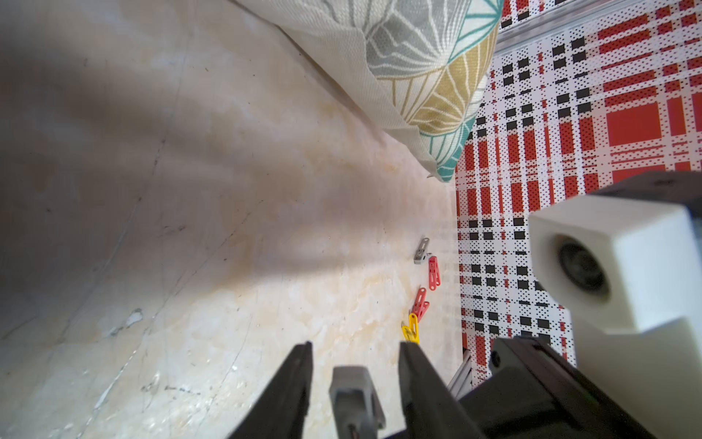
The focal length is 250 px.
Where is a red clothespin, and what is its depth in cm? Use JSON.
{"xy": [435, 279], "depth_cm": 45.3}
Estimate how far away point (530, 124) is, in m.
0.60
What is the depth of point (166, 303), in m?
0.14
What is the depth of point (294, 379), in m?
0.07
